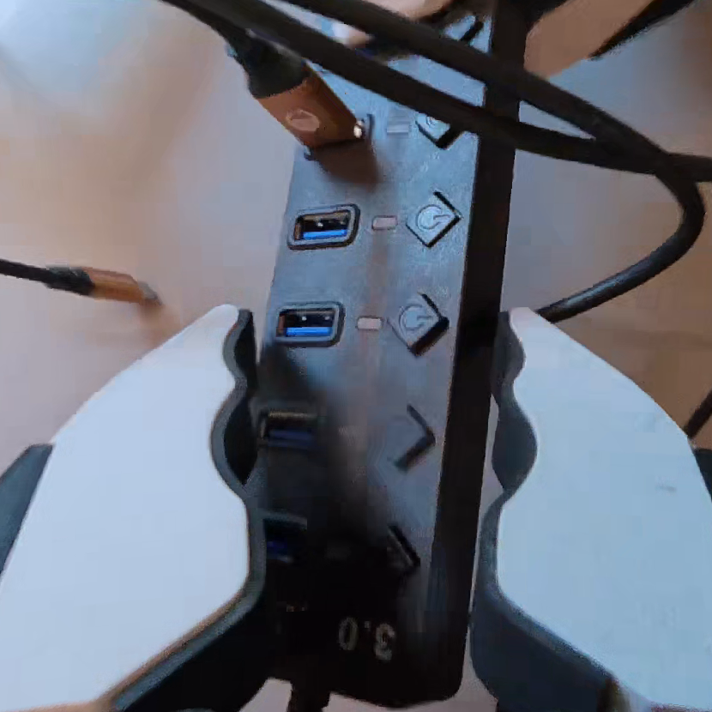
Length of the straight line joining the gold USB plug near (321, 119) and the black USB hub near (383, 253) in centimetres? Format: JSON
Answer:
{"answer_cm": 2.9}
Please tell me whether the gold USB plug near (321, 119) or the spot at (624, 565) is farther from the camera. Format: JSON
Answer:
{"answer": "gold USB plug near (321, 119)"}
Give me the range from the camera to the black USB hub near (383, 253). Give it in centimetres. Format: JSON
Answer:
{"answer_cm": 13.5}
